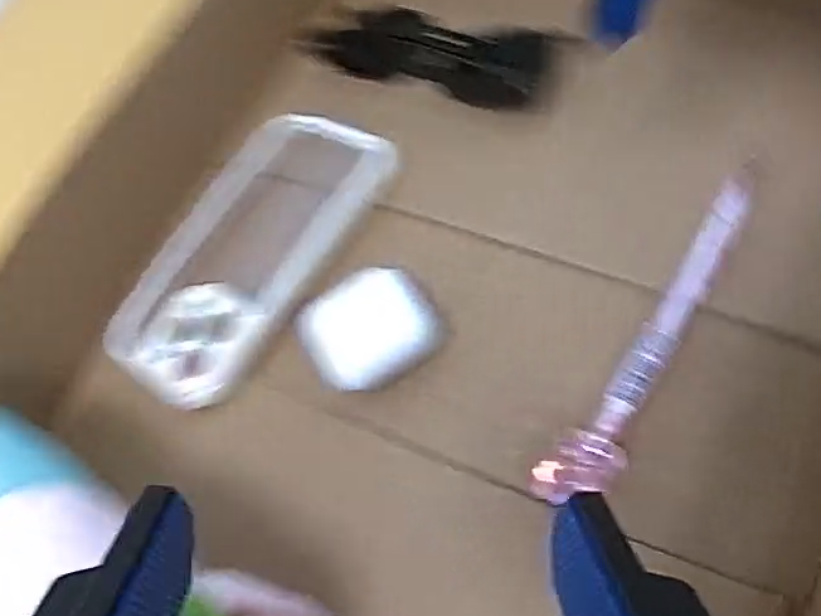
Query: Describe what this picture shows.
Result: A blurry view from a gripper over a cardboard surface holding a pink pen-like stick, a small white rounded case, a clear and white elongated case, and a dark object.
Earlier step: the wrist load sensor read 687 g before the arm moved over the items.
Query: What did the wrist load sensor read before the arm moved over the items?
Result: 687 g
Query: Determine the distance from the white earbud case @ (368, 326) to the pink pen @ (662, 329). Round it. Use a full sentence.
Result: The estimated distance from the pink pen @ (662, 329) to the white earbud case @ (368, 326) is 0.11 meters.
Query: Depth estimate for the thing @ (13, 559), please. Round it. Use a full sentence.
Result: Seen from the camera, the thing @ (13, 559) lies at a depth of 0.21 meters.
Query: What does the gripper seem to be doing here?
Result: Picking items from a cardboard box
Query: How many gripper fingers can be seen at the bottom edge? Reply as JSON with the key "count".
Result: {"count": 2}
